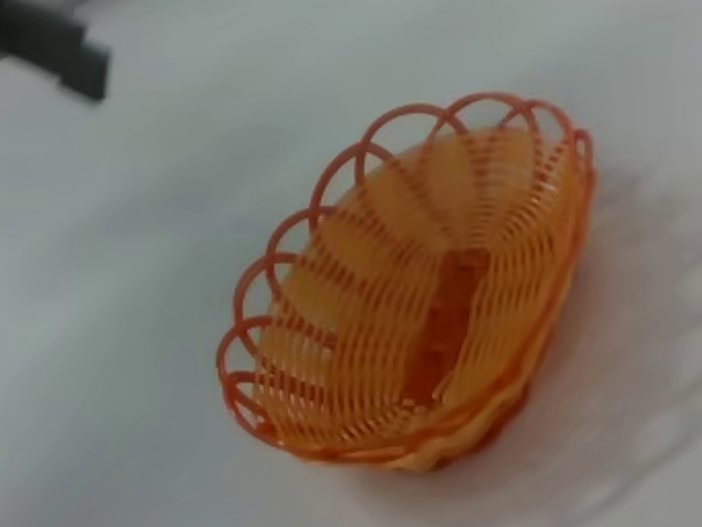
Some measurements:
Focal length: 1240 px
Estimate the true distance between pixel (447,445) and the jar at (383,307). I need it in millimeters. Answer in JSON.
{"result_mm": null}
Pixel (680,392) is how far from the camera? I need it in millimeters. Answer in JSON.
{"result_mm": 408}
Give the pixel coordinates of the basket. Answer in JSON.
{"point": [414, 289]}
